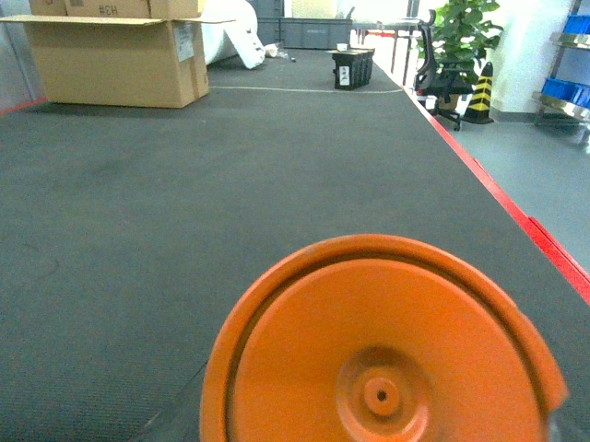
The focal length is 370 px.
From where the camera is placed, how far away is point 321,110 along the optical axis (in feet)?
3.882

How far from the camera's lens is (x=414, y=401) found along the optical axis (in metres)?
0.075

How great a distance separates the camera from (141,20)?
97.7 cm

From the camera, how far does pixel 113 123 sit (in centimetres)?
102.1

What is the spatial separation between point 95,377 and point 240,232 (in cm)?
26.6

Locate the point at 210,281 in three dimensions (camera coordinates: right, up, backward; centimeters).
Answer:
(-11.1, -6.3, -44.9)

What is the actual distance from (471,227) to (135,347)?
0.493m

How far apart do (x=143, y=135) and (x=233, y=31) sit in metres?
1.161

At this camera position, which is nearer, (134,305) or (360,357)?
(360,357)

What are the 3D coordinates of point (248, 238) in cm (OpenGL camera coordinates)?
(-7.7, -1.2, -53.3)

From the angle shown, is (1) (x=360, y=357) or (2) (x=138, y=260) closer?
(1) (x=360, y=357)

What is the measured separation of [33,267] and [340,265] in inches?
20.56

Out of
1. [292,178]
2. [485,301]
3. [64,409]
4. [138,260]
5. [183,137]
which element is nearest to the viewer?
[485,301]

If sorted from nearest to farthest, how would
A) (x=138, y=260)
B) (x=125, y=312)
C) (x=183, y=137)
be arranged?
(x=125, y=312)
(x=138, y=260)
(x=183, y=137)

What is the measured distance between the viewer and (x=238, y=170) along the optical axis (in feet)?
2.478

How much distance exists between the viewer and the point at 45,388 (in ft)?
1.069

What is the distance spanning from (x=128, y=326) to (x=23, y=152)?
677 mm

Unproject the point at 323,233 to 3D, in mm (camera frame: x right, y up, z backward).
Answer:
(31, -6, -550)

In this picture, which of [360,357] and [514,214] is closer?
[360,357]

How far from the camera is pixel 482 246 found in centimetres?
53.1

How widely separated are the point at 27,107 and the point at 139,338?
1169 mm

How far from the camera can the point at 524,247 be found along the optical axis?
53.0 cm

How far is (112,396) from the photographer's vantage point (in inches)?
12.63
